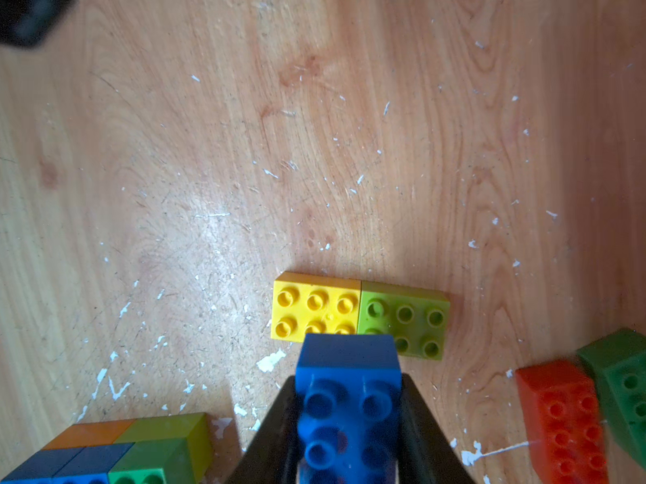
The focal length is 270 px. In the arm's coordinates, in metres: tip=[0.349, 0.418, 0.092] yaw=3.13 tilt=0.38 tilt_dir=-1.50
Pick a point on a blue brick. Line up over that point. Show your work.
Blue brick: pixel (347, 418)
Going straight down, the gripper lands at: (351, 392)
Offset right in the picture ≈ 0.000 m
Offset up in the picture ≈ 0.006 m (as if seen from straight overhead; perspective puts the point's pixel below the landing spot)
Picture right, in the arm's axes = (cos(yaw), sin(yaw)) = (cos(3.13), sin(3.13)) = (-1.000, 0.012)
Picture up, in the arm's axes = (-sin(yaw), cos(yaw)) = (-0.012, -1.000)
Move = offset right * picture right + offset up * picture up = 0.000 * (-1.000, 0.012) + 0.006 * (-0.012, -1.000) = (0.000, -0.006) m
Goal = tip + move = (0.349, 0.418) + (0.000, -0.006) = (0.349, 0.412) m
Distance to move = sqrt(0.000^2 + (-0.006)^2) = 0.006 m
Already lined up (within 0.02 m)? 0.006 < 0.02, so yes
